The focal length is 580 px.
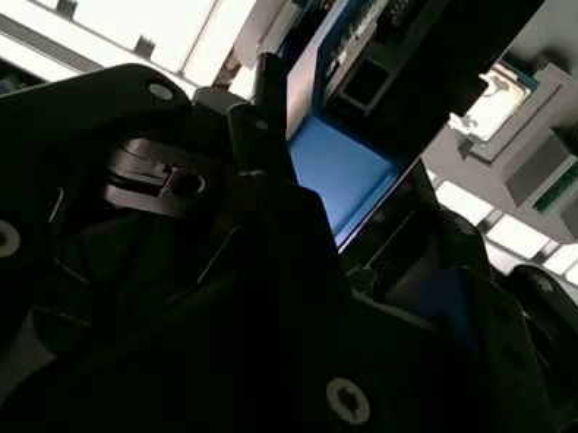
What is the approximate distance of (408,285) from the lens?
119 millimetres

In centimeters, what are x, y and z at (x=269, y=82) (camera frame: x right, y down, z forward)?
(-0.5, -3.3, 14.1)

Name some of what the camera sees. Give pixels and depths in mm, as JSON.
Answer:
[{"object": "disk", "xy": [338, 171], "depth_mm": 119}]

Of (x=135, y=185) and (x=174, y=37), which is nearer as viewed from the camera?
(x=135, y=185)

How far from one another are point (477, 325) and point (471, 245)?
36mm

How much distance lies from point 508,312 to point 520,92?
178 mm

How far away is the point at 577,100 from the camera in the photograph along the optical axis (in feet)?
0.86

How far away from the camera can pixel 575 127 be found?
0.27 m

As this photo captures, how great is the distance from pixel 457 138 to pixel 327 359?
0.22m

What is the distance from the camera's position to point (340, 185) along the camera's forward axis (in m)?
0.12

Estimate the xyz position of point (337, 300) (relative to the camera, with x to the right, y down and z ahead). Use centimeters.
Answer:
(0.7, 1.1, 8.0)

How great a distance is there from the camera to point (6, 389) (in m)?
0.06

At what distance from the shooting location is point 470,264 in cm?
11.7

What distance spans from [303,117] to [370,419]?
0.209 ft

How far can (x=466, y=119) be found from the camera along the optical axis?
25.7 cm

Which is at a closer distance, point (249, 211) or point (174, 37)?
point (249, 211)

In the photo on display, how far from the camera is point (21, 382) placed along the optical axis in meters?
0.06

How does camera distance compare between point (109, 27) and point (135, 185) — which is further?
point (109, 27)
